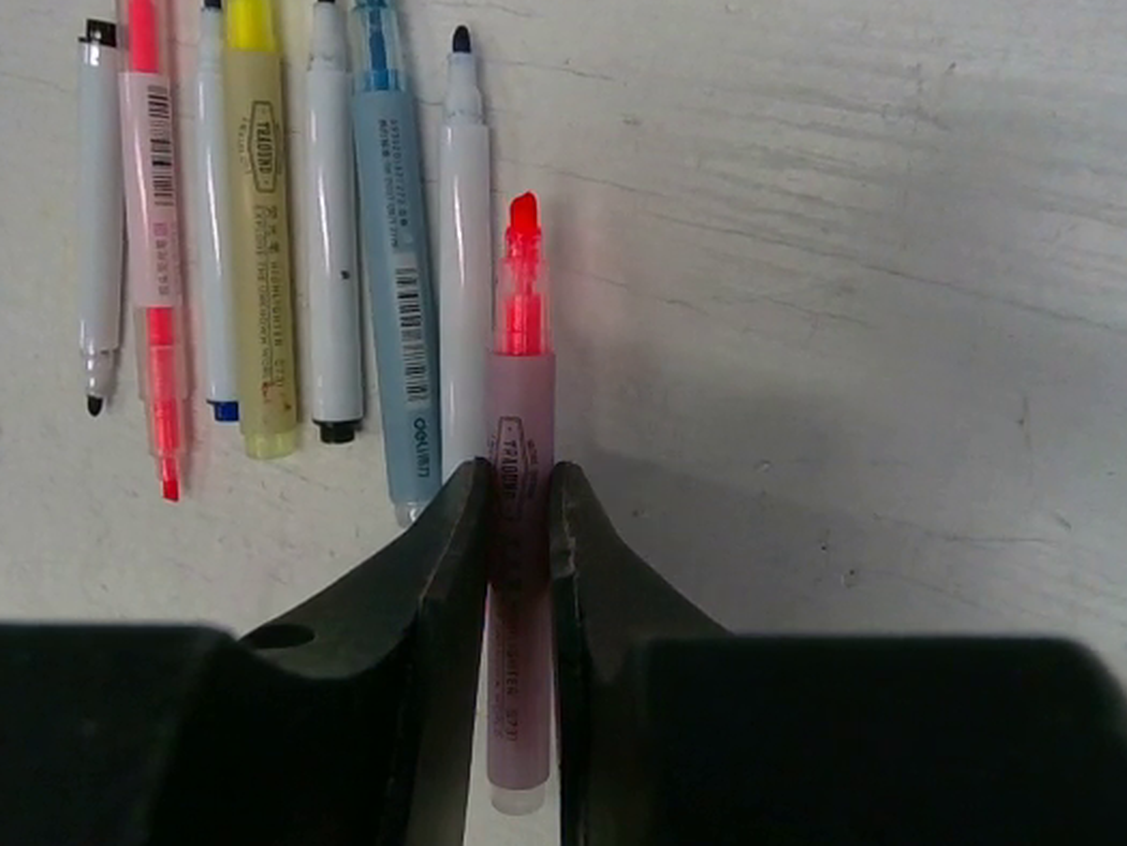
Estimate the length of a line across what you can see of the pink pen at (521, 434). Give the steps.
Real size ≈ 10.9 cm
Endpoints: (521, 198), (521, 812)
Apparent size = 812 - 198 = 614 px
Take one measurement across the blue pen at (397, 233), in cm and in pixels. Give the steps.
Real size ≈ 1.2 cm
Endpoints: (364, 237), (426, 231)
Apparent size = √((426 - 364)² + (237 - 231)²) = 62 px
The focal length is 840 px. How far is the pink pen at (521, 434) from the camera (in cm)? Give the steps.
Distance = focal length × real size / apparent size = 840 × 10.9 / 614 = 14.9 cm
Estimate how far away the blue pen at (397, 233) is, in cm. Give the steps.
Distance = focal length × real size / apparent size = 840 × 1.2 / 62 = 16.3 cm
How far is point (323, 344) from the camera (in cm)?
16.3
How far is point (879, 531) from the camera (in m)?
0.14
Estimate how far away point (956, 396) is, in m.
0.13
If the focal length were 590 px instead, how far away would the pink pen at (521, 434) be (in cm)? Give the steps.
Distance = focal length × real size / apparent size = 590 × 10.9 / 614 = 10.5 cm
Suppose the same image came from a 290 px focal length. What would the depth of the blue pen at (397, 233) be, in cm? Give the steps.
Distance = focal length × real size / apparent size = 290 × 1.2 / 62 = 5.6 cm
